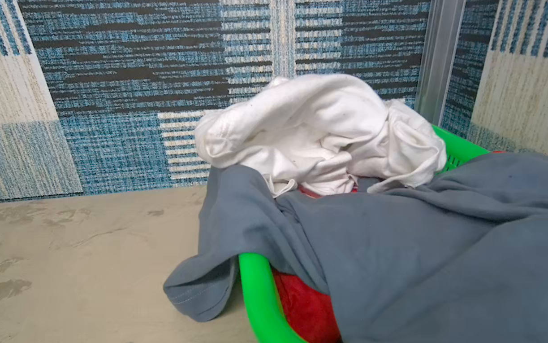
Would you say the point at (161, 39) or the point at (462, 151) is farther from the camera? -> the point at (161, 39)
Distance, the point at (462, 151) to the point at (186, 138) (inches)? No need to be exact. -> 15 in
How far away does the point at (57, 191) sit from the point where this was shot (inches)? No need to be exact. -> 20 in
Determine whether the point at (389, 54) is positioned at a distance of less than 10 in from the camera. -> no
Depth estimate for the point at (546, 309), please. Answer in inches. No need to be exact. -> 5 in
What's the depth of the point at (505, 273) in this frame (inches)? No need to be exact. -> 5 in
Depth reading at the point at (186, 138) (inches)? No need to be exact. -> 20 in
